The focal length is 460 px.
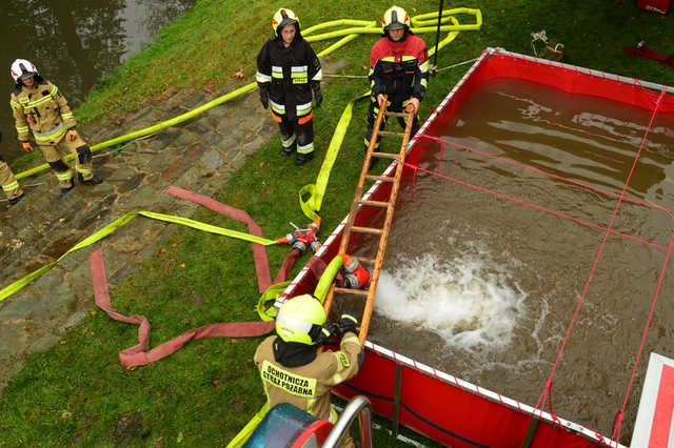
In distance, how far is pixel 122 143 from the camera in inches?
285

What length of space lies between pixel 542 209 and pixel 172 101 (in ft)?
20.4

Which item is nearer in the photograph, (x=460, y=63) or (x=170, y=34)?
(x=460, y=63)

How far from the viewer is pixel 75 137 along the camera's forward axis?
20.4ft

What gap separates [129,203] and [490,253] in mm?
4809

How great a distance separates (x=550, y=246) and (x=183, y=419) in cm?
442

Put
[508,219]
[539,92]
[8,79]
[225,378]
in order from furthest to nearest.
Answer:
[8,79] → [539,92] → [508,219] → [225,378]

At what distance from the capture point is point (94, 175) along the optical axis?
6734mm

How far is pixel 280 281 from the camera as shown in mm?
5172

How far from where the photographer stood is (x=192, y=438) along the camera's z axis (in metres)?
4.18

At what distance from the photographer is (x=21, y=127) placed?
5.98 m

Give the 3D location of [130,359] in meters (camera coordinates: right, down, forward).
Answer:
(-2.09, 1.37, 4.69)

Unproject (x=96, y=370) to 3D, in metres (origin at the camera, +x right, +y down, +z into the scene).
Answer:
(-2.45, 1.50, 4.72)

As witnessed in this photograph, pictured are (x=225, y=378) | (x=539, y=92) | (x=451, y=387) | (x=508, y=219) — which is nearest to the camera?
(x=451, y=387)

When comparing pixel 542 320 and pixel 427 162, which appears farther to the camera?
pixel 427 162

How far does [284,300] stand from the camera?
12.9 feet

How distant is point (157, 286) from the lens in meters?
5.42

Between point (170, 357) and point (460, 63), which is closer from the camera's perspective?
point (170, 357)

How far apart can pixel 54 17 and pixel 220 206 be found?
30.6 feet

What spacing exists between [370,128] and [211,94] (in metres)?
3.37

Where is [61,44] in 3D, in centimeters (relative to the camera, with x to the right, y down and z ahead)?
(-644, -420, 1084)

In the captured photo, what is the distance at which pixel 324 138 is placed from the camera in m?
7.09

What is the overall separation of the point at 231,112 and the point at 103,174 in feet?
7.23
